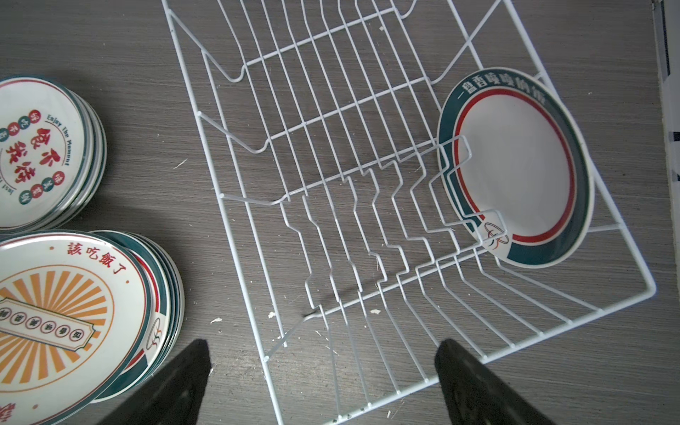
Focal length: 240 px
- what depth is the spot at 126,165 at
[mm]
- Around 358 millimetres.
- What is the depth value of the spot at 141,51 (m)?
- Around 0.380 metres.
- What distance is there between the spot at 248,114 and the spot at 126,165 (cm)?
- Around 19.8 centimetres.
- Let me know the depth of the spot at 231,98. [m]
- Around 0.360 metres.
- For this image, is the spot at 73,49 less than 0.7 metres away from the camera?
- Yes.
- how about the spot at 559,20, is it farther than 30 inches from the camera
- No.
